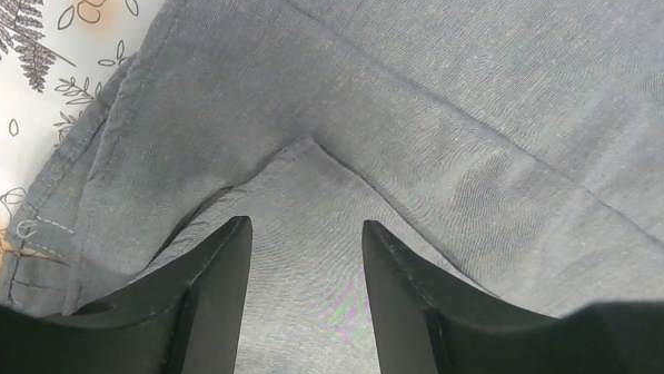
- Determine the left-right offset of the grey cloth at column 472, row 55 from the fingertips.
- right by 5.5 cm
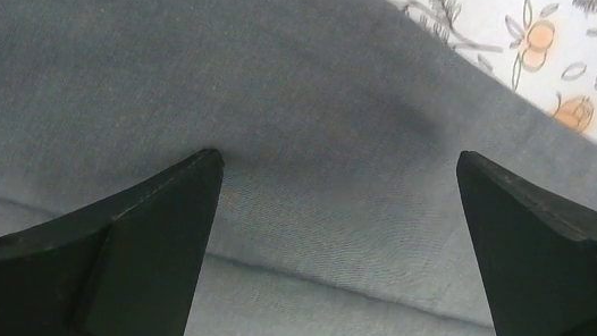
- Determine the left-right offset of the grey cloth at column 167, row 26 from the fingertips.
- left by 5.0 cm
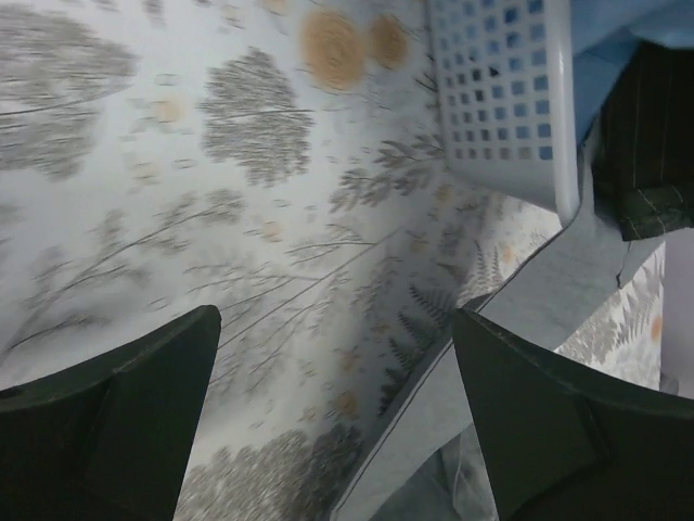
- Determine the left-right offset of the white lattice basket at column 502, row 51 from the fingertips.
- right by 7.9 cm
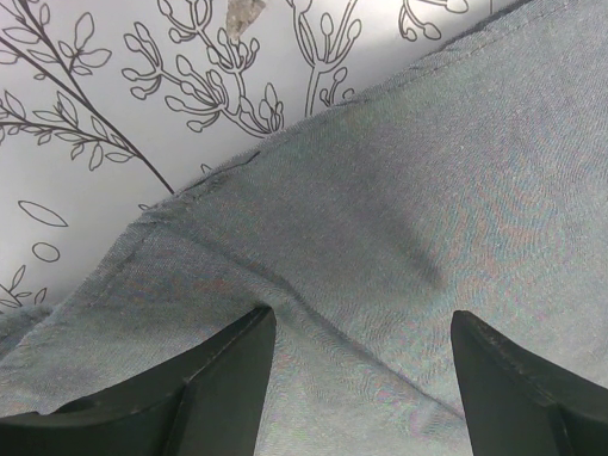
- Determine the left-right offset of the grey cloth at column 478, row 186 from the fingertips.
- right by 3.6 cm
